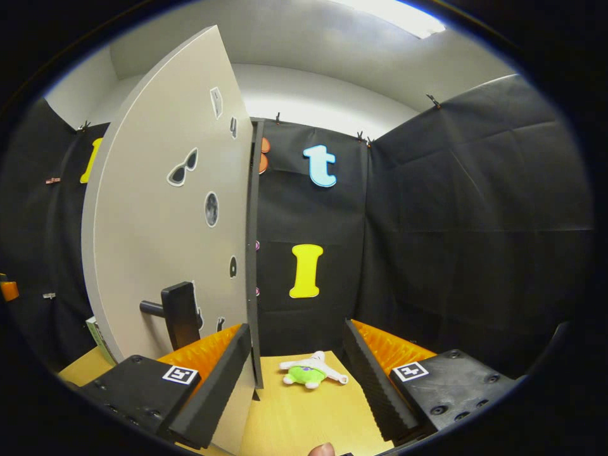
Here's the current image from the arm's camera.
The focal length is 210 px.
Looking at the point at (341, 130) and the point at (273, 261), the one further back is the point at (341, 130).
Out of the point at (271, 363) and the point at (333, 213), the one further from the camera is the point at (333, 213).
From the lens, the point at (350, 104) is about 128.5 cm away.
